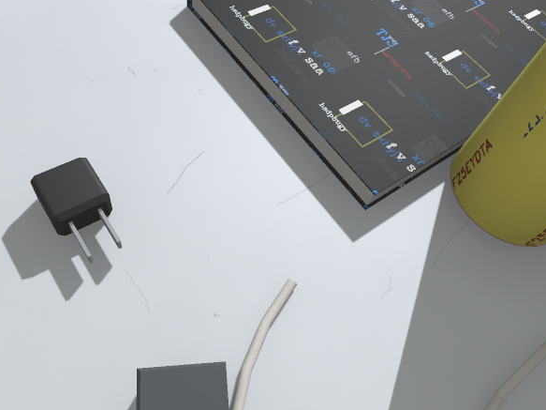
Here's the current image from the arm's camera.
Q: Less than 10 cm between the lens and the charger seen at (74, 199)?
[a] Yes [b] No
A: b
Q: Along the optical axis, what's the offset from point (531, 183) to the book seen at (381, 64)?
[a] 6.7 cm [b] 4.2 cm
A: a
Q: In the actual world, the charger seen at (74, 199) is how far from the book seen at (381, 64)?
[a] 17.7 cm [b] 34.3 cm [c] 4.7 cm [d] 9.1 cm
A: a
Q: Which would the camera see as farther away: the block seen at (183, 399) or point (143, 17)?
[a] point (143, 17) [b] the block seen at (183, 399)
A: a
Q: How much distance separates the camera from point (230, 282)?
[a] 34.7 cm [b] 8.6 cm [c] 21.8 cm [d] 13.7 cm
A: c
Q: What distance separates point (198, 91) from the block seen at (183, 399)?
[a] 47.2 cm [b] 16.3 cm [c] 80.2 cm [d] 27.7 cm
A: b
